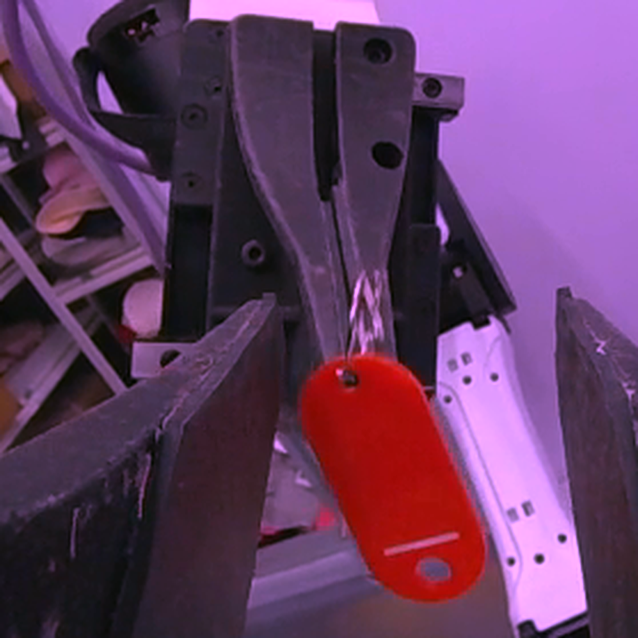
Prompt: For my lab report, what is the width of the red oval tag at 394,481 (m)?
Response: 0.021 m.

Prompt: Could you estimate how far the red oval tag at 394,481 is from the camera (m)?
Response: 0.150 m.

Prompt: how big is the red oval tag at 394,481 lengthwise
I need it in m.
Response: 0.046 m.

